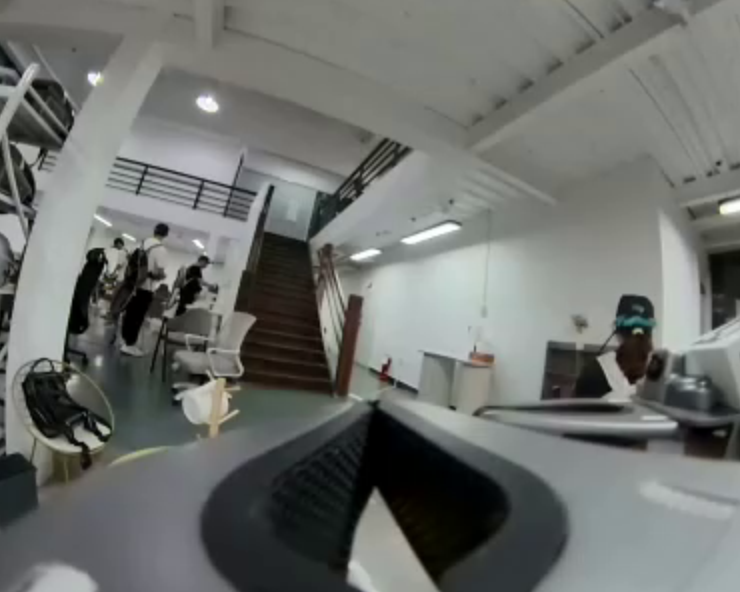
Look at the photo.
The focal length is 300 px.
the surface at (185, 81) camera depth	4.169 m.
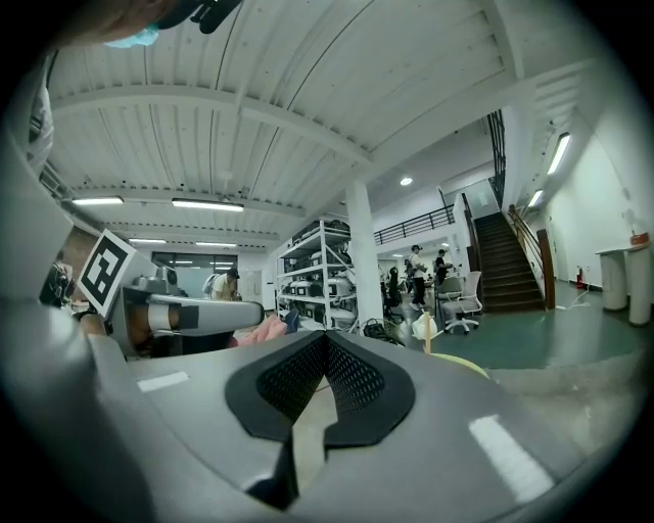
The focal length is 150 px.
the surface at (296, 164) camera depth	1.916 m.
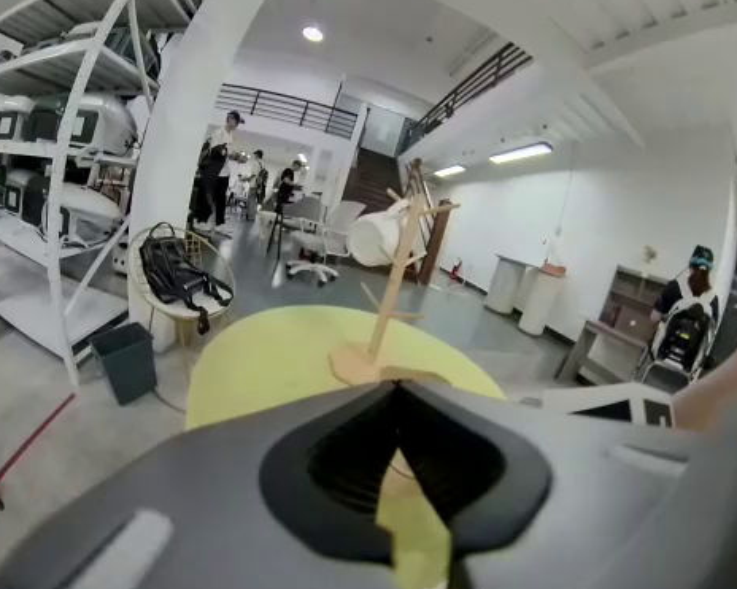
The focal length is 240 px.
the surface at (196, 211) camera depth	2.077 m.
